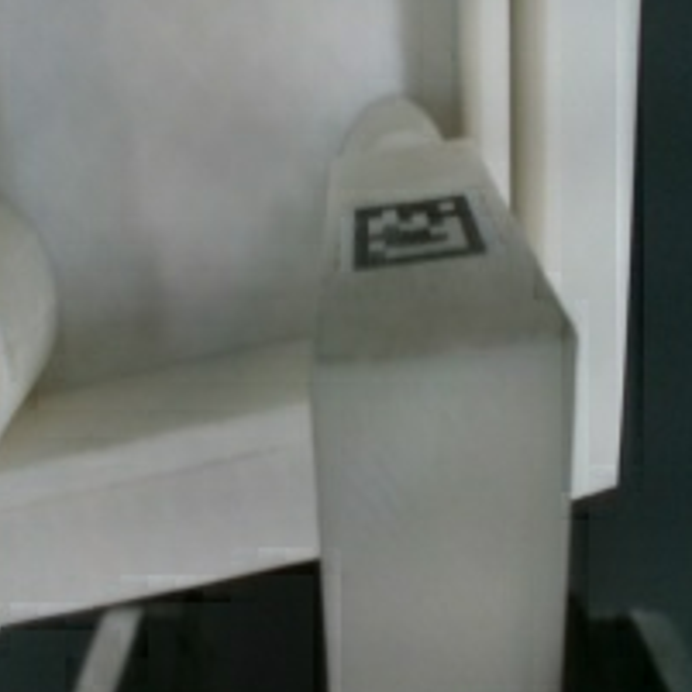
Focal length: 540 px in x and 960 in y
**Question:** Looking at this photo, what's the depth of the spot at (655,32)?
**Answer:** 14 centimeters

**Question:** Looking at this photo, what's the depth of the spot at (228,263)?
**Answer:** 15 centimeters

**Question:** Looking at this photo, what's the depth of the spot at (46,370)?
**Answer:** 15 centimeters

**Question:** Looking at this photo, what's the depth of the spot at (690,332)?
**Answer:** 16 centimeters

